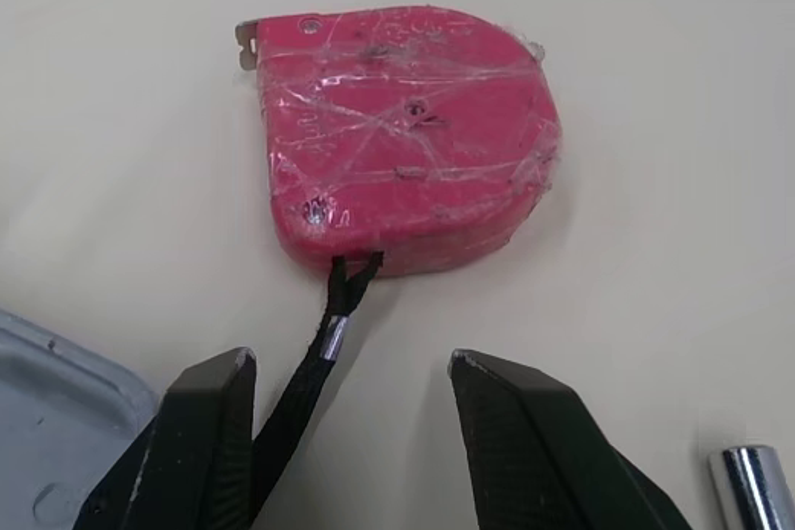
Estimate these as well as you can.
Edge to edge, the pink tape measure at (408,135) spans 5.6 centimetres.
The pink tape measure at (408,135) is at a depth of 11.3 centimetres.
